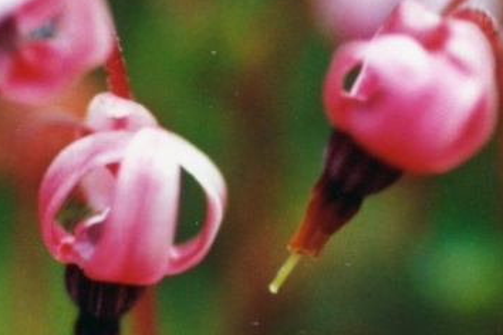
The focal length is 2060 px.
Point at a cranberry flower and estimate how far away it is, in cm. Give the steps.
Location: (398, 112)
Endpoints: (270, 288), (478, 13)
Span in the image = √((478 - 270)² + (288 - 13)²) = 345 px
Real span ≈ 1.3 cm
Depth = focal length × real span / span in the image = 2060 × 1.3 / 345 = 7.8 cm
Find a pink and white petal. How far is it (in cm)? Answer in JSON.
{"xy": [139, 213], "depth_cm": 7.3}
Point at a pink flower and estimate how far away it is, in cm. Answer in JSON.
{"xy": [16, 16], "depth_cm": 7.6}
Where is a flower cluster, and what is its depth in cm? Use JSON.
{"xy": [34, 56], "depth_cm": 7.8}
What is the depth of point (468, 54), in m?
0.074
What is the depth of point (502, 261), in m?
0.116
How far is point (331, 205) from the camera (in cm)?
7.6
